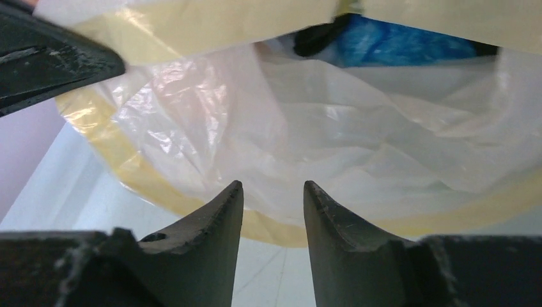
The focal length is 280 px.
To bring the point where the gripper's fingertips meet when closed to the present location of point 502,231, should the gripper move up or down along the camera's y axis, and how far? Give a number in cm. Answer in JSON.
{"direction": "down", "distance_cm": 4.4}

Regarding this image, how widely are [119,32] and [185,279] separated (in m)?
0.146

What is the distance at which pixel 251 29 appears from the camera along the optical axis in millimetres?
147

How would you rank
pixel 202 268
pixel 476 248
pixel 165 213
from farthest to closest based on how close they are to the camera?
pixel 165 213
pixel 202 268
pixel 476 248

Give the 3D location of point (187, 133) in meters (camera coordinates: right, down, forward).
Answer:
(-0.063, -0.014, 0.203)

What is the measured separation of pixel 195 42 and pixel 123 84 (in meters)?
0.061

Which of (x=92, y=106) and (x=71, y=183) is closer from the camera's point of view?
(x=92, y=106)

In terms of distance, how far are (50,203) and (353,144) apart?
1.971 ft

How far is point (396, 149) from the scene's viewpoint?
0.820 feet

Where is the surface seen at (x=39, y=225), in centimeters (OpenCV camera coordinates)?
(-44.8, 13.7, 52.1)

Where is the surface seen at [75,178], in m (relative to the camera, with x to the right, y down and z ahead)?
(-0.393, 0.048, 0.542)

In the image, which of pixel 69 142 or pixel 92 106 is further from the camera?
pixel 69 142

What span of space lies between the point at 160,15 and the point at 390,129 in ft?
0.668

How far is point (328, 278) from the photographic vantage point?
0.080 metres

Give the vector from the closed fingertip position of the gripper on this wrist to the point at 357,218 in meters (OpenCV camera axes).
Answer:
(0.030, 0.005, -0.056)

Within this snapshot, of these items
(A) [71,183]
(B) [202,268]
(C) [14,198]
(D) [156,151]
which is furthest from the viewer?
(C) [14,198]

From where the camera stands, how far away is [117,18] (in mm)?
143

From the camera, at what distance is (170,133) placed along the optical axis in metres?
0.202

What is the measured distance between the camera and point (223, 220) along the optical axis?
93 millimetres

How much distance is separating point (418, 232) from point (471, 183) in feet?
0.194

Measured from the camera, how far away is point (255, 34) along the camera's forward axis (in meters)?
0.148

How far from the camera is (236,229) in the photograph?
0.120 m

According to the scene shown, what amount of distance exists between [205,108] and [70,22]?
0.085 metres

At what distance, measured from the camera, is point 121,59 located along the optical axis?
0.158 m

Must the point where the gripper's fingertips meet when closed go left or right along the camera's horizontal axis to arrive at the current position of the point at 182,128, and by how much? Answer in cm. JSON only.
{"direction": "left", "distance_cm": 6.4}

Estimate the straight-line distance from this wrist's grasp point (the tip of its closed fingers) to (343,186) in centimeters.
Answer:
13.3
